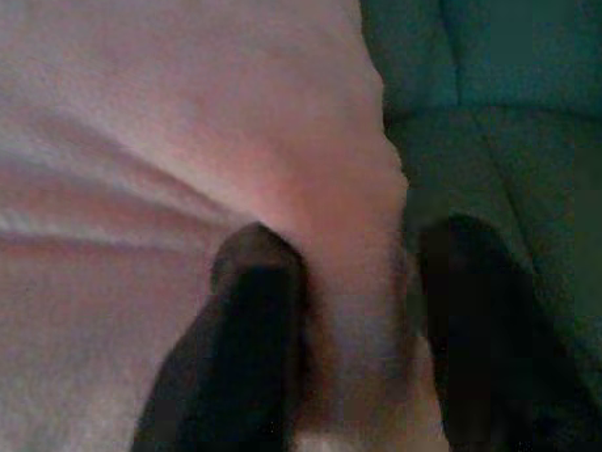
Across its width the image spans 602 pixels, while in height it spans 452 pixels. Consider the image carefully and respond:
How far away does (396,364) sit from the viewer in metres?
0.09

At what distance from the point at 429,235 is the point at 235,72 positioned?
2.06 inches

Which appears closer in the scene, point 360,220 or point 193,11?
point 360,220

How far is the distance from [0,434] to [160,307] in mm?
31

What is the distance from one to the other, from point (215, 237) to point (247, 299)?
0.03 metres

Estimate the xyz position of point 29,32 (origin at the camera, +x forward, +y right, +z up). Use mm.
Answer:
(110, -56, 40)

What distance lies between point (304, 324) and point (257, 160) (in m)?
0.03

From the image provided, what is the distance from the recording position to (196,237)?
9.9cm

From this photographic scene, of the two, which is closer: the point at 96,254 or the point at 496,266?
the point at 496,266

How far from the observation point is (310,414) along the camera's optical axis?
0.08 meters

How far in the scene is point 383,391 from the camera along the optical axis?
3.34 inches

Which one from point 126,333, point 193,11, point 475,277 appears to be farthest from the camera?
point 193,11

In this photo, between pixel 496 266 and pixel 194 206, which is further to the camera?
pixel 194 206

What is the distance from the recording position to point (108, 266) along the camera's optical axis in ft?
0.33

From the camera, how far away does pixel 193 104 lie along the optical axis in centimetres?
10.1

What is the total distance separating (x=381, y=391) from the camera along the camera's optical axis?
0.09 metres

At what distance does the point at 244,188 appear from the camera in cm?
9.5

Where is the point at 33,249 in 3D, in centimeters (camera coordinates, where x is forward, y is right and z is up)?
(10.3, -5.1, -0.4)

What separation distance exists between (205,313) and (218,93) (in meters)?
0.05

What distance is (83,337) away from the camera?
0.10 meters

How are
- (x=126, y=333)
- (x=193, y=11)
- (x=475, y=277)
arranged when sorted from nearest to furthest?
(x=475, y=277) → (x=126, y=333) → (x=193, y=11)

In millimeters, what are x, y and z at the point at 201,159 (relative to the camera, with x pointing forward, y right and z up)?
(98, -18, 12)
